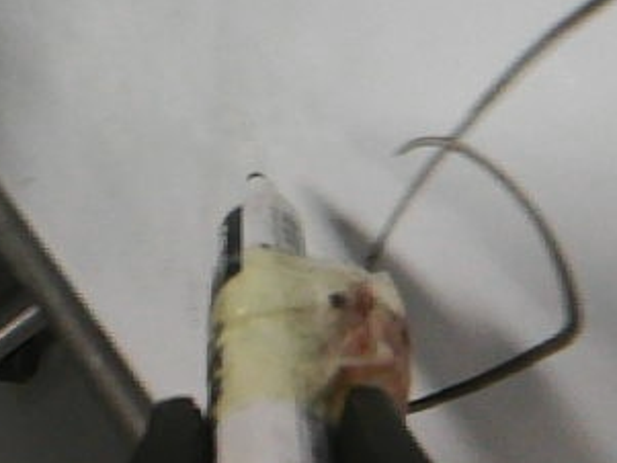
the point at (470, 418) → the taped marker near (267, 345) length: 0.103 m
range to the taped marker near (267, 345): 0.113 m
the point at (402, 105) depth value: 0.206 m
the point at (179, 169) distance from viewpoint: 0.276 m
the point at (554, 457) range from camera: 0.191 m
